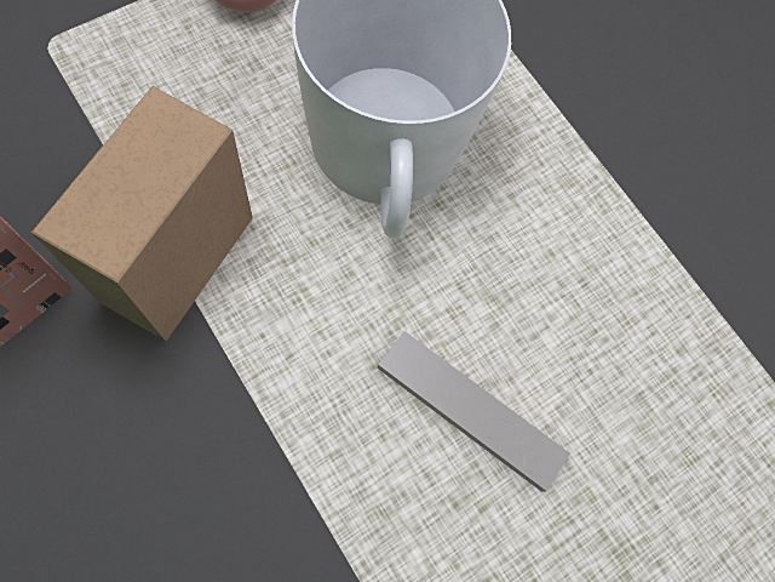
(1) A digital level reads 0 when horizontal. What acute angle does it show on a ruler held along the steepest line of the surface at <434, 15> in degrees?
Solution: 86 deg
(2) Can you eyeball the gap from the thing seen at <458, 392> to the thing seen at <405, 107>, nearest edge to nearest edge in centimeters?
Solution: 4.7 cm
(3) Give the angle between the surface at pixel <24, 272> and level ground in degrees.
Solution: 90 deg
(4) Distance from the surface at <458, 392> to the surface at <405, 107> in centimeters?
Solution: 16.5 cm
